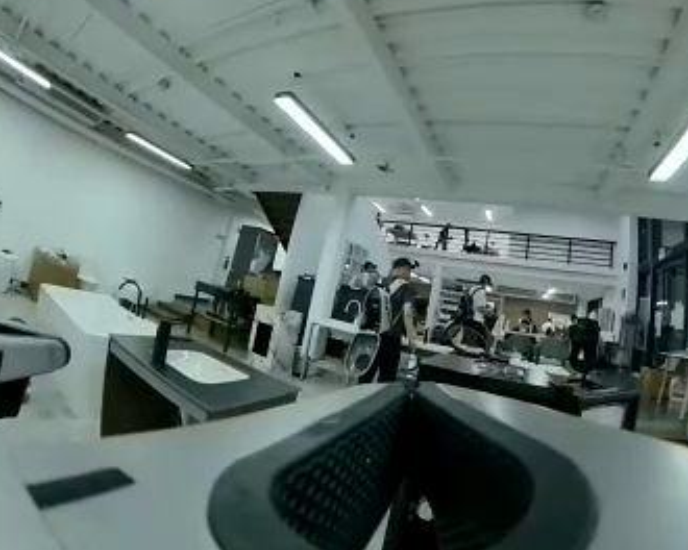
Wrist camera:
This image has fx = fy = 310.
Query: Is the sink counter at (182,378) in excess of 2 metres from the lens? (Y/N)
Result: N
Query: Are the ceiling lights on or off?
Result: On
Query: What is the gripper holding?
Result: The gripper doesn't appear to be holding anything.
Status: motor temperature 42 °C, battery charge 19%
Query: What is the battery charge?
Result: 19%
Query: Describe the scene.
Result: This is a large indoor space with white walls, a white beamed ceiling and long tube-like lights. Sinks and counters stand on the left, while several people stand or sit among tables further back. A railed upper level runs across the back, and dark gripper fingers fill the bottom of the view.
